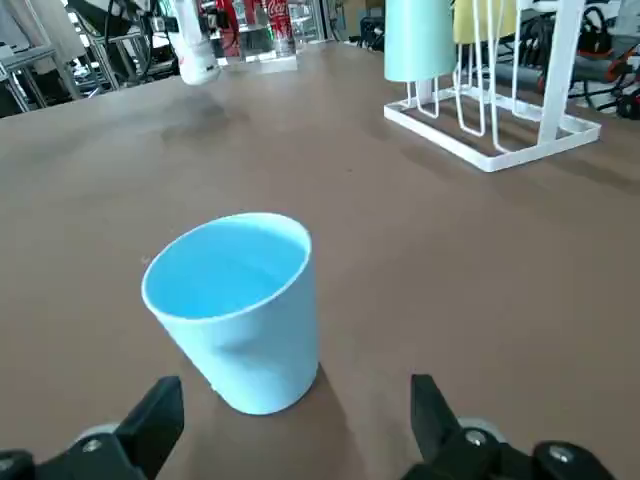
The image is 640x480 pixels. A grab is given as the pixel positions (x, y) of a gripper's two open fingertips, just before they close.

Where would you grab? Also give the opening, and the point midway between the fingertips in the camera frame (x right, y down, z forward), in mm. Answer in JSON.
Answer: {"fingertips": [[153, 341], [328, 271]], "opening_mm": 90, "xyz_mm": [-37, 31, 190]}

